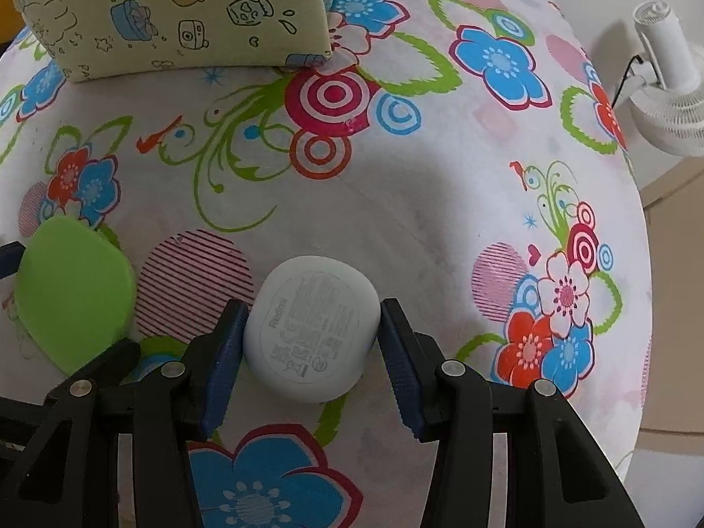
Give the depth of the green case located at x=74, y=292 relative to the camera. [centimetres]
around 12.9 cm

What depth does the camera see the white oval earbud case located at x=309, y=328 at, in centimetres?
around 10.3 cm

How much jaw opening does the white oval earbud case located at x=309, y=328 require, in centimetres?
around 4.3 cm

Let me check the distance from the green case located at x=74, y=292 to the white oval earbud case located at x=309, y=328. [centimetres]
around 12.3 cm

